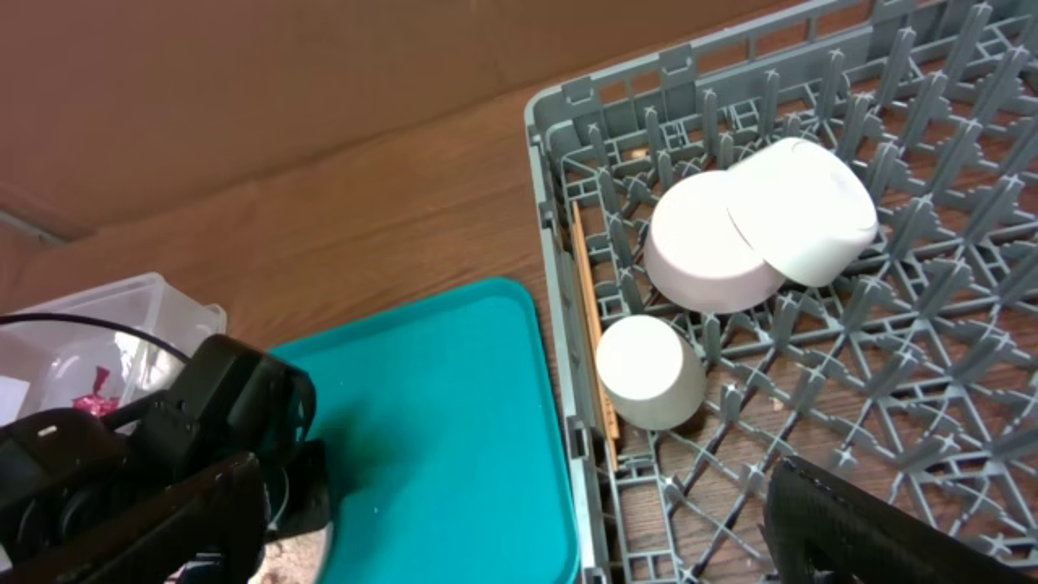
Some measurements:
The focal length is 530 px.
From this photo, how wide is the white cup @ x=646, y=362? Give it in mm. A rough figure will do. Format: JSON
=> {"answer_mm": 61}
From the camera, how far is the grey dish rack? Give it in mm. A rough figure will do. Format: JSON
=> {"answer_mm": 487}
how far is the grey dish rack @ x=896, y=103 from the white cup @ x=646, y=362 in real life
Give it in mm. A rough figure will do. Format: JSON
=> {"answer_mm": 381}
